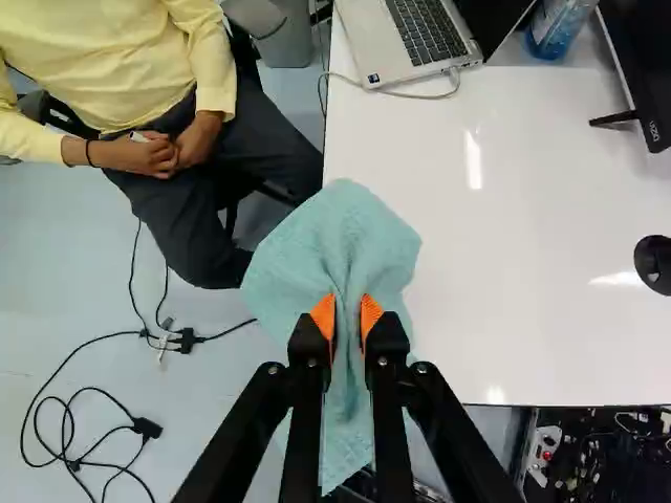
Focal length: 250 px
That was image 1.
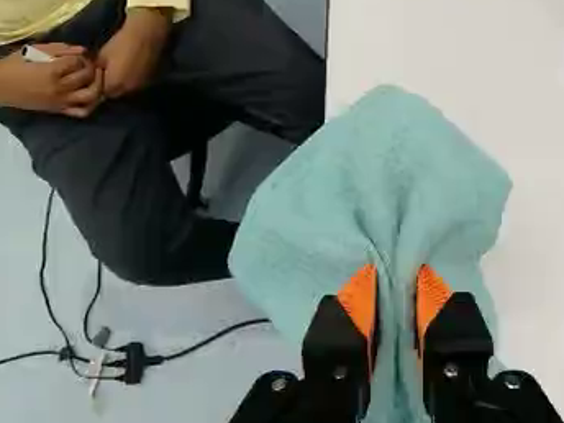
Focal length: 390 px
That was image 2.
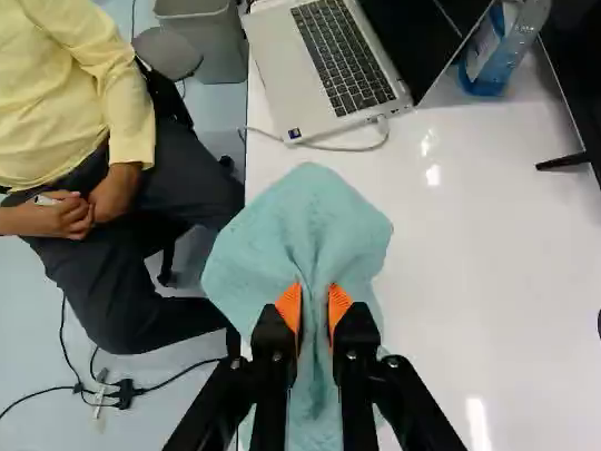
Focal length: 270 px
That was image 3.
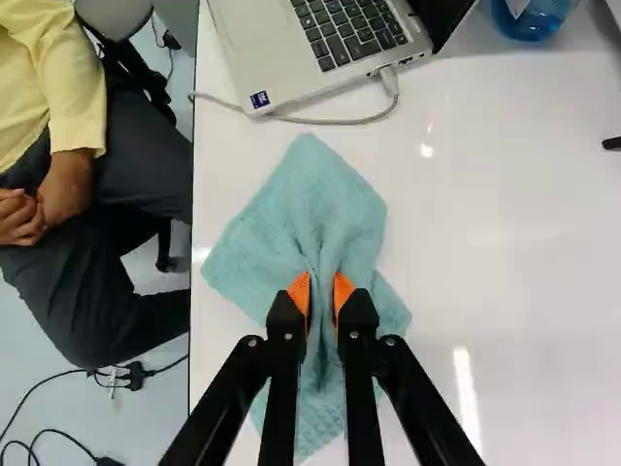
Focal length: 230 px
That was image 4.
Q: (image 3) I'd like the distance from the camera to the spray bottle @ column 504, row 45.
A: Depth: 0.369 metres.
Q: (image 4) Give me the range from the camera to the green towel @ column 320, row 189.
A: 0.210 metres, roughly.
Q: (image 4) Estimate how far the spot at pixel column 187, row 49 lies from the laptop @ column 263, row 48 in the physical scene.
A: ~1.389 metres
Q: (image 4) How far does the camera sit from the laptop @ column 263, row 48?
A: I'd estimate 0.264 metres.
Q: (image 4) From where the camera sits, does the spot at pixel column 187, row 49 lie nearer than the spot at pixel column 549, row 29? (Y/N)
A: N
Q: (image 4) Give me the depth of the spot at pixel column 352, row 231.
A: Depth: 0.199 metres.
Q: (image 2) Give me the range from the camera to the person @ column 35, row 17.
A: About 0.720 metres.
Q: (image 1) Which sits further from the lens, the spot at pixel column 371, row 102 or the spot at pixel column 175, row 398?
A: The spot at pixel column 175, row 398 is the more distant one.
